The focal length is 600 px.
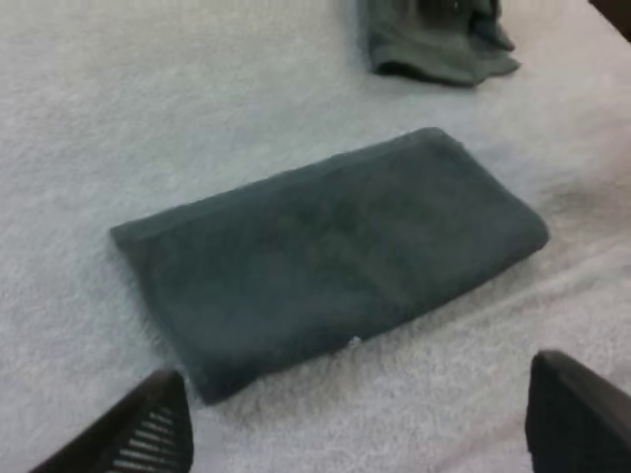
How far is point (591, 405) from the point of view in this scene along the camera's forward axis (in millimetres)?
79

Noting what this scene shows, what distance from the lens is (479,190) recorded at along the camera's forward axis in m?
0.461

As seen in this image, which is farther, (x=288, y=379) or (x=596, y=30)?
(x=596, y=30)

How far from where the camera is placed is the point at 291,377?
35.0 centimetres

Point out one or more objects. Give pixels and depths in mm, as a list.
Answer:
- folded towel [330, 251]: 401 mm
- crumpled towel [439, 40]: 538 mm

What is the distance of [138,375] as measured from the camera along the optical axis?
0.327 m

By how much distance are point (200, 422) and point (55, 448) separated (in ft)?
0.233

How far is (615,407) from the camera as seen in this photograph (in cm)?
7.8

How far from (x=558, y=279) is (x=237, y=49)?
301 millimetres

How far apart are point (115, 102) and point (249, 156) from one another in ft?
0.320

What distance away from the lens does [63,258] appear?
34.9cm

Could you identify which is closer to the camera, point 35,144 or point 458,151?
point 35,144

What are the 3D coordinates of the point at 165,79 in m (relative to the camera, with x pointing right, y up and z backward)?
(-0.118, 0.122, -0.438)

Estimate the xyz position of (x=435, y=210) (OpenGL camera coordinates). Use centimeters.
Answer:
(7.8, 2.7, -44.0)

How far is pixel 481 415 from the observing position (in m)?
0.370

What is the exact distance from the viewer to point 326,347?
0.364 meters

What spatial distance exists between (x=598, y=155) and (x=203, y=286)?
1.209 ft
